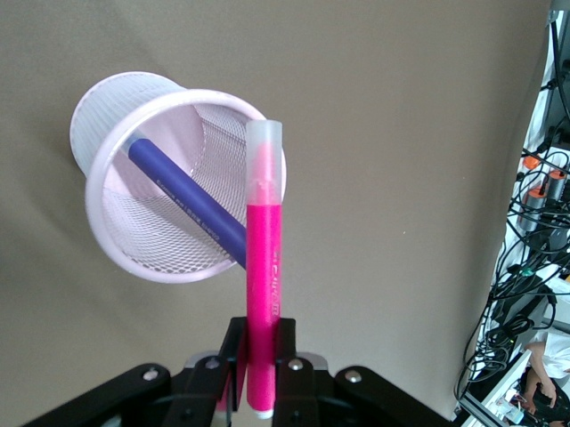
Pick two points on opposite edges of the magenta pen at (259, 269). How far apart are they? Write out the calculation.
Real size: about 1.4 cm
Edge pixels: (246, 269), (280, 269)
Apparent size = 280 - 246 = 34 px
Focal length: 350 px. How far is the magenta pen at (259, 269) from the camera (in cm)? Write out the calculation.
Depth = focal length * real size / apparent size = 350 * 1.4 / 34 = 14.4 cm
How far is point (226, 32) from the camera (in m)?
0.227
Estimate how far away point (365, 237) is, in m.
0.419
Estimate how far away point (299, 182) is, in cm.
32.0
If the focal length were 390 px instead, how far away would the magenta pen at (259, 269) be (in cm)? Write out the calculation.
Depth = focal length * real size / apparent size = 390 * 1.4 / 34 = 16.1 cm
